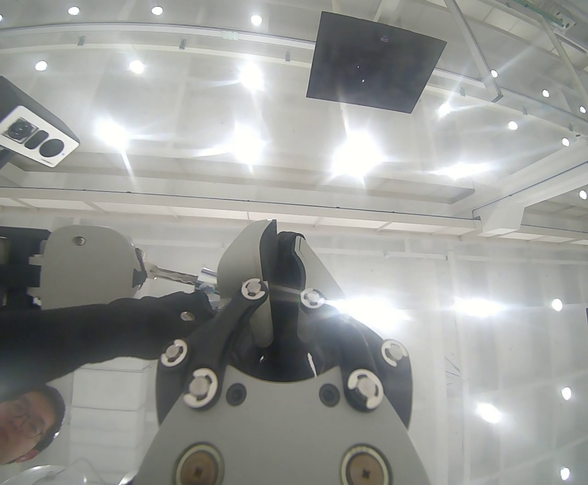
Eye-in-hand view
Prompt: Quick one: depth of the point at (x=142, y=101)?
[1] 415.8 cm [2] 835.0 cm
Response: 1

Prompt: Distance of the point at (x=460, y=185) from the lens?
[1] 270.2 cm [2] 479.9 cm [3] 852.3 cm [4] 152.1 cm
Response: 2

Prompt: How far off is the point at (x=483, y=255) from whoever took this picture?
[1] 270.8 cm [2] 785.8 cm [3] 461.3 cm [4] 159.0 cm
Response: 3

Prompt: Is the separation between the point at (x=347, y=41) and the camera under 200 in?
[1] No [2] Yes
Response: 2

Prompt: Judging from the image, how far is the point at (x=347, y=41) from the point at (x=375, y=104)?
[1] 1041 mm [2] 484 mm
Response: 1

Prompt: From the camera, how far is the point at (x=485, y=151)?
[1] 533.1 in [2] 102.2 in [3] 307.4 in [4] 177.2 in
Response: 4

